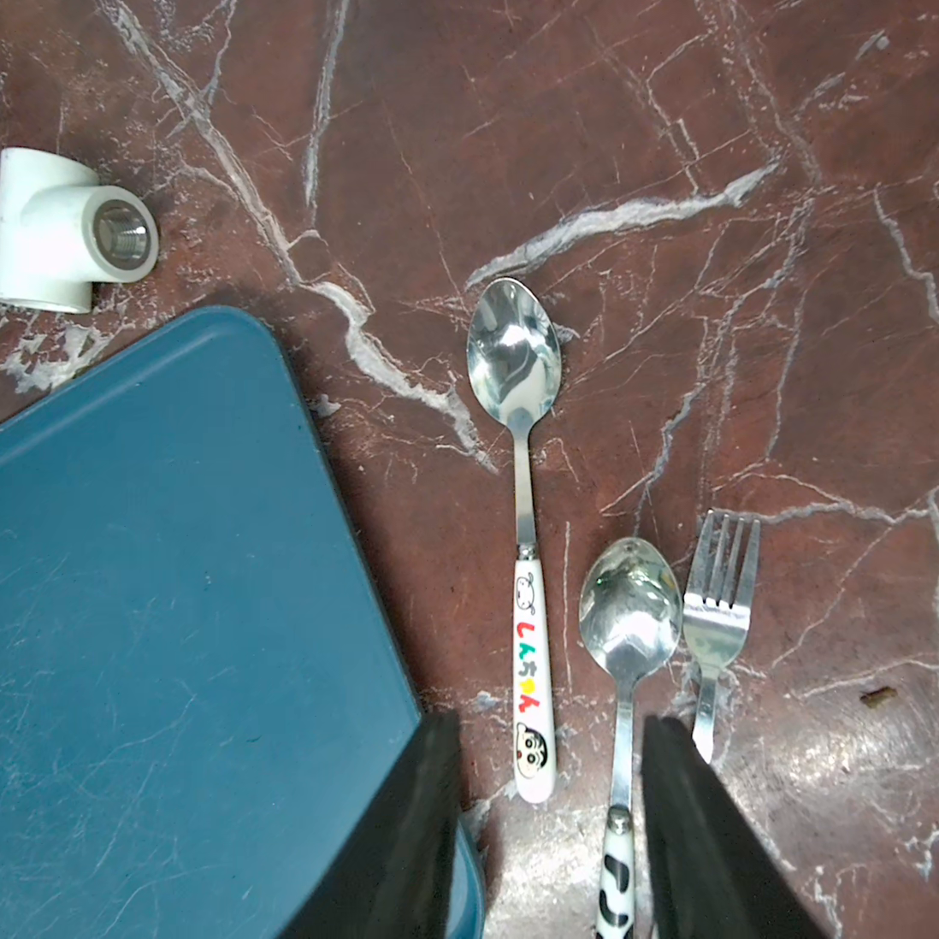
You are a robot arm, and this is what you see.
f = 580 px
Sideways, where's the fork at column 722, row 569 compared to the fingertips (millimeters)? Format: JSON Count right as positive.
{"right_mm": 64}
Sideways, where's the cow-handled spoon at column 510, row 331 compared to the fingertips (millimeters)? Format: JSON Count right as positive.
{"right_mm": -15}
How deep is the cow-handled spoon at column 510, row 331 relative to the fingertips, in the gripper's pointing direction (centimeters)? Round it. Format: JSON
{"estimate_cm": 14}
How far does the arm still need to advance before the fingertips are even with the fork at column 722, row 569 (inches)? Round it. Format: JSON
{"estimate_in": 4}
